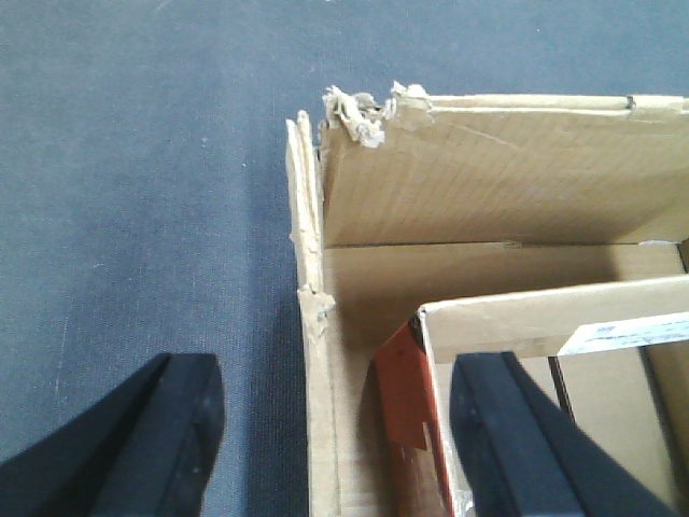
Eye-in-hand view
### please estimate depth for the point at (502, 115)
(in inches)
Its depth is about 10.1 in.

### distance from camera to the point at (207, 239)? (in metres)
It's roughly 0.405 m from the lens.

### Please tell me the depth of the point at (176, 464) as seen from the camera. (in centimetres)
That's 7.4 cm.

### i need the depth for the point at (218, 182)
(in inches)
16.8 in from the camera.

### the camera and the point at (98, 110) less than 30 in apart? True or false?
true

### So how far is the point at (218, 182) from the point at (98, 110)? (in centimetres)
About 12.2 cm, straight-line.

